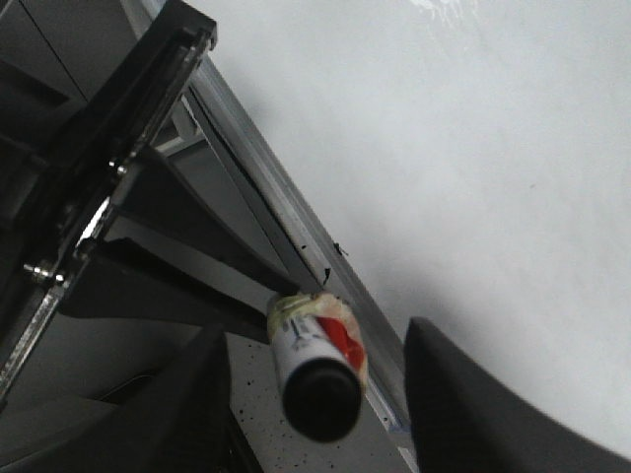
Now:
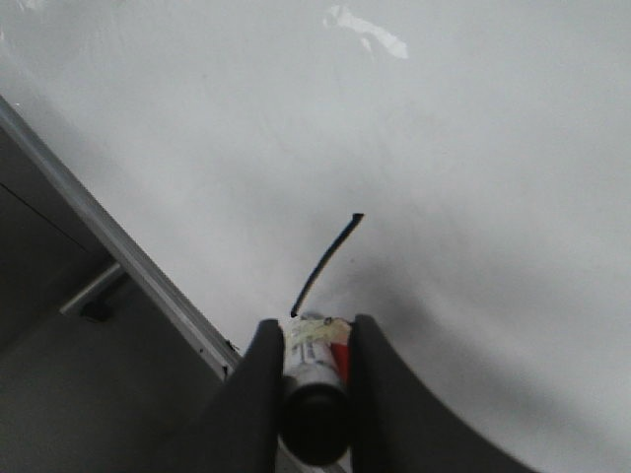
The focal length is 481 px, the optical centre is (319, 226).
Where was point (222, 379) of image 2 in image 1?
[321, 280]
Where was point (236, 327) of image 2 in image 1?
[351, 232]
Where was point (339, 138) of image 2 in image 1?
[567, 51]
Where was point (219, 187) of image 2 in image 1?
[384, 80]
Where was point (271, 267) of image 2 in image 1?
[419, 178]
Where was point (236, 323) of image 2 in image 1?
[353, 228]
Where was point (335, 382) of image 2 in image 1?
on the gripper
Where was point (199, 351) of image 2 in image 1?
[301, 246]
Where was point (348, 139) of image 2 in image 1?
[578, 54]
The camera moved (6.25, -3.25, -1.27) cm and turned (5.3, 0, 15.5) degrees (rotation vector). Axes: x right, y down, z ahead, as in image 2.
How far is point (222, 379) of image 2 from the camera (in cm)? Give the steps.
In image 1: (321, 280)
Lens distortion: small
Corrected for the turn = (321, 280) rotated by (-5.3, 0, -15.5) degrees = (342, 323)
Parallax in x = 342 − 222 = 120 px
Pixels from centre = 342 − 319 = 23 px
Depth = (focal length × move right − pixels from centre × move ahead) ÷ parallax = (481 × 6.25 − 23 × (-1.27)) ÷ 120 = (3006.25 − (-29.21)) ÷ 120 = 3035.46 ÷ 120 = 25.3 cm
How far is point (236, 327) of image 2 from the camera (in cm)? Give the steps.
In image 1: (351, 232)
Lens distortion: small
Corrected for the turn = (351, 232) rotated by (-5.3, 0, -15.5) degrees = (358, 267)
Parallax in x = 358 − 236 = 122 px
Pixels from centre = 358 − 319 = 39 px
Depth = (focal length × move right − pixels from centre × move ahead) ÷ parallax = (481 × 6.25 − 39 × (-1.27)) ÷ 122 = (3006.25 − (-49.53)) ÷ 122 = 3055.78 ÷ 122 = 25.0 cm
